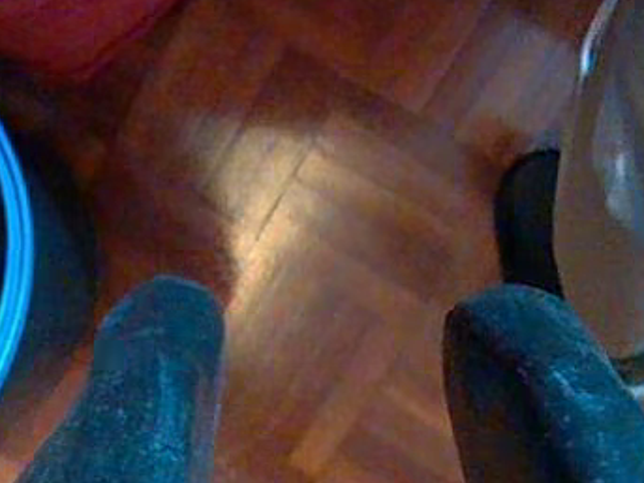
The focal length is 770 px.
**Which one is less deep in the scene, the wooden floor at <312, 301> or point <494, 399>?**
Point <494, 399> is in front.

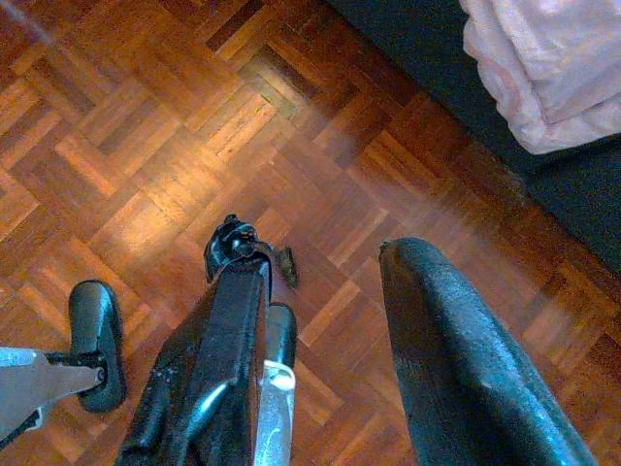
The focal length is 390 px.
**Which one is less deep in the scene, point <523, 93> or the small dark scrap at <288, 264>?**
Point <523, 93> is in front.

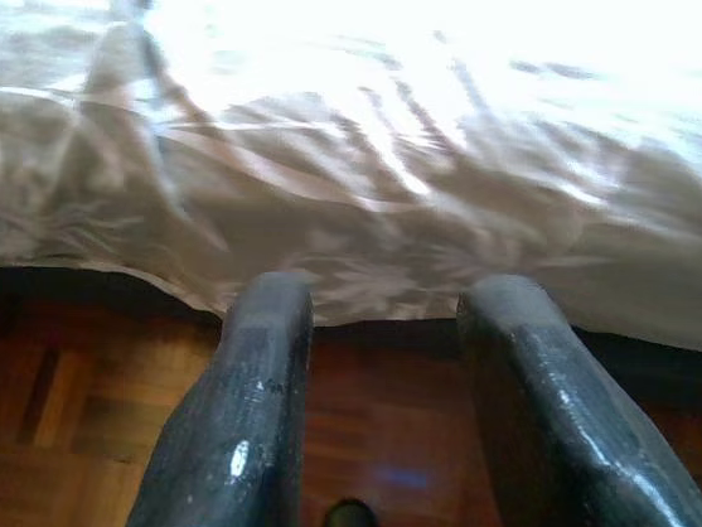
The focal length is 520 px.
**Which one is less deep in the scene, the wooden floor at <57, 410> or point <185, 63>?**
Point <185, 63> is in front.

